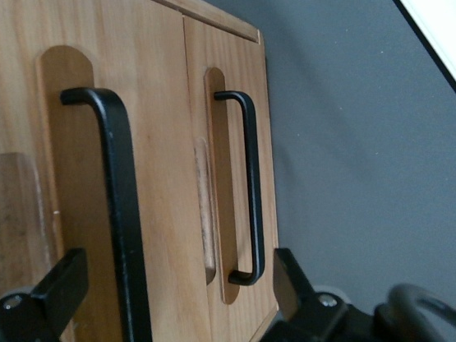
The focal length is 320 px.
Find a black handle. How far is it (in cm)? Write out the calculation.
Pixel: (108, 107)
Edge pixels: (88, 88), (151, 325)
Size in the image = √((151 - 88)² + (325 - 88)²) = 245 px
Actual size ≈ 11.1 cm
Depth = focal length · actual size / size in the image = 320 · 11.1 / 245 = 14.5 cm
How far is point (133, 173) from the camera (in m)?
0.142
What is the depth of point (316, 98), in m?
0.345
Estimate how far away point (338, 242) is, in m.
0.351
